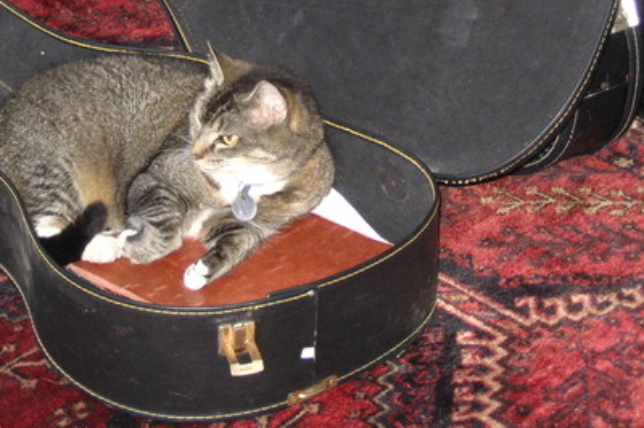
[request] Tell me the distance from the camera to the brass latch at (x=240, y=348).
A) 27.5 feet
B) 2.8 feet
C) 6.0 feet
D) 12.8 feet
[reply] C)
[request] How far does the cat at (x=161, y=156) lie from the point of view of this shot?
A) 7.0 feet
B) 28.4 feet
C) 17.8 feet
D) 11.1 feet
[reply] A)
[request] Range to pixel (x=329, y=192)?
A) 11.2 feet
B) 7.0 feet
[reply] B)
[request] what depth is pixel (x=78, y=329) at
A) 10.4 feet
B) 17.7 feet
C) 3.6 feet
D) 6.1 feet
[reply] D)
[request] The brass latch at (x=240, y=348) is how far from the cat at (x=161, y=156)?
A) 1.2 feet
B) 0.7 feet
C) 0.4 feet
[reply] A)
